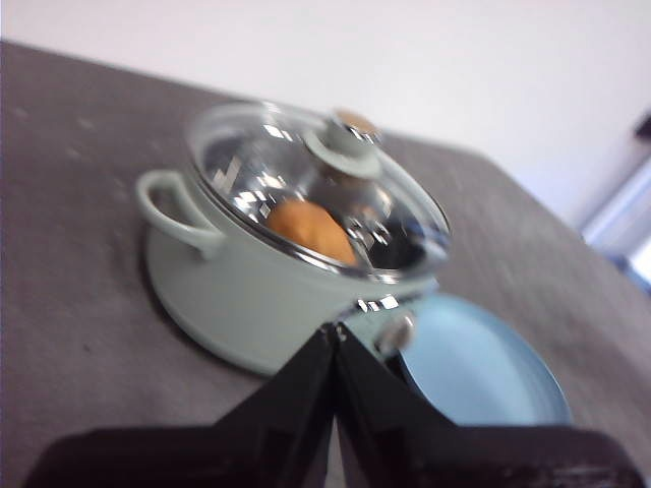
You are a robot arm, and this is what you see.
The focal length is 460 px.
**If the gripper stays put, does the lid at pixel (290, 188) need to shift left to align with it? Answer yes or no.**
No.

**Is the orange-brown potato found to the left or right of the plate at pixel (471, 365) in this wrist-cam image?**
Left.

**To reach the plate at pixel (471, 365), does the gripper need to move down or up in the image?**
Down.

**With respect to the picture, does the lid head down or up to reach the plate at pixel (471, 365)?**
Down.

